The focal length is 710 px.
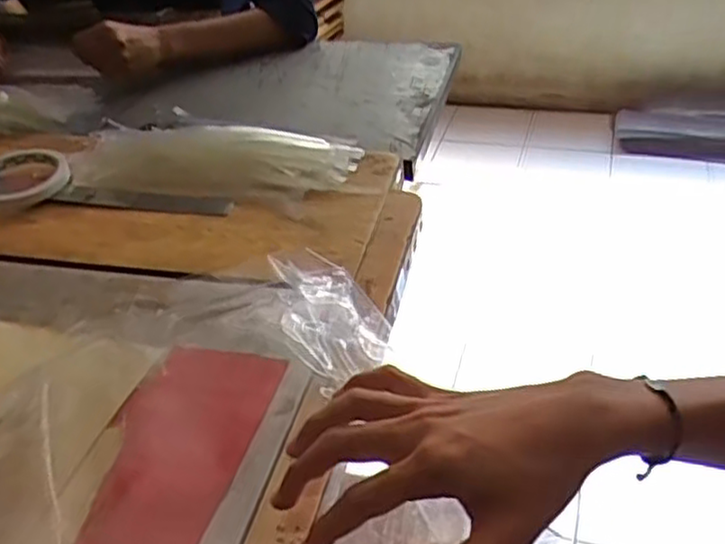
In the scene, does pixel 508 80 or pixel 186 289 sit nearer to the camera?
pixel 186 289

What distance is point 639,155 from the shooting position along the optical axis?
8.049ft

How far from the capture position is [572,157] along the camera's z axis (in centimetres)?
253.8

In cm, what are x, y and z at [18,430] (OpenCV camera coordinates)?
(-22.1, 10.2, 46.1)

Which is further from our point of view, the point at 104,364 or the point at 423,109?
the point at 423,109

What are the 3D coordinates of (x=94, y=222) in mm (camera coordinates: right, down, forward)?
(-257, -47, 681)

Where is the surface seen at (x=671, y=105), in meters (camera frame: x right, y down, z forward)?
(1.039, -0.559, 2.352)

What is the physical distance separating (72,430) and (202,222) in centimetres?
26.1

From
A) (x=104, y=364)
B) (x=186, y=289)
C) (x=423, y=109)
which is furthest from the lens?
(x=423, y=109)

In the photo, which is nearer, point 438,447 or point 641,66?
point 438,447

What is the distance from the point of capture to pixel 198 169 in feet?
2.293

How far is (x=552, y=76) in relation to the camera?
8.737 feet

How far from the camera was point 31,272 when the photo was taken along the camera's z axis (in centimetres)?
61.4

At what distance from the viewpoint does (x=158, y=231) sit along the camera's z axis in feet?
2.121

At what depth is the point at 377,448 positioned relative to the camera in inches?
14.31

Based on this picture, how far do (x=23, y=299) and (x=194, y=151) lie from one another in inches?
8.56

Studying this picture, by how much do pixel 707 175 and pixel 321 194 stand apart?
2239mm

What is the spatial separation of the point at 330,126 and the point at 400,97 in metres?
0.113

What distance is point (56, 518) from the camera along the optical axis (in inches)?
15.71

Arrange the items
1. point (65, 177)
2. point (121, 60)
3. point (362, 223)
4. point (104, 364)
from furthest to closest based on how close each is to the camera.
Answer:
point (121, 60), point (65, 177), point (362, 223), point (104, 364)

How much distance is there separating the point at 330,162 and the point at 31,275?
0.957 feet

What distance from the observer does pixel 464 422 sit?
35.4 cm

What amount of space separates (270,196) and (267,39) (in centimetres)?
46.1
